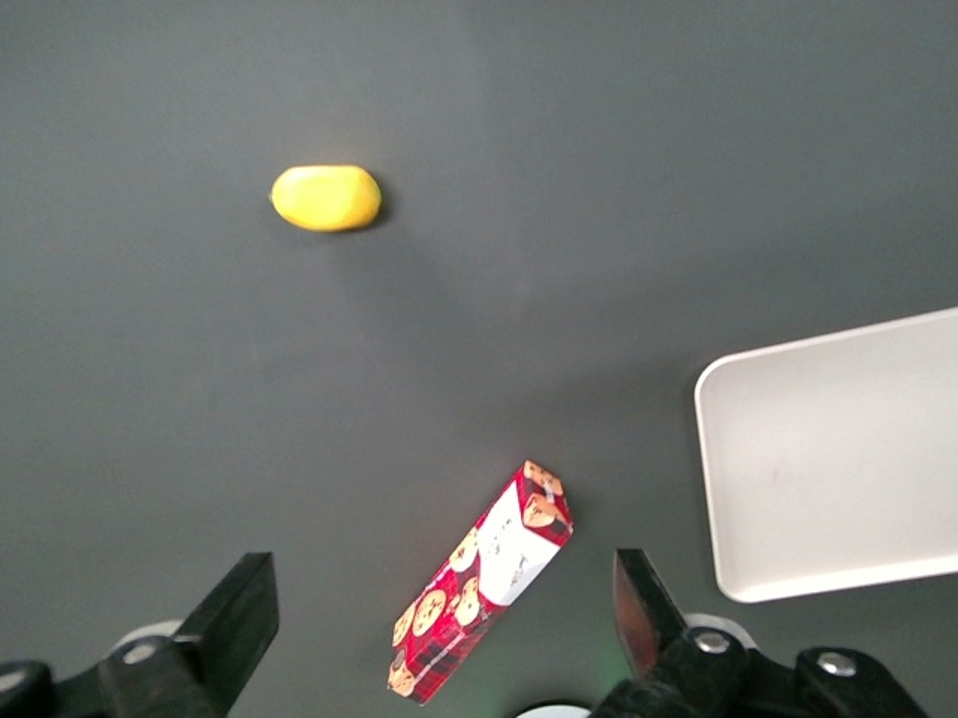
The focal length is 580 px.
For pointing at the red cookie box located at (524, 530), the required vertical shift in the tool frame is down.
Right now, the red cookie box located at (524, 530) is 13.2 inches from the gripper tips.
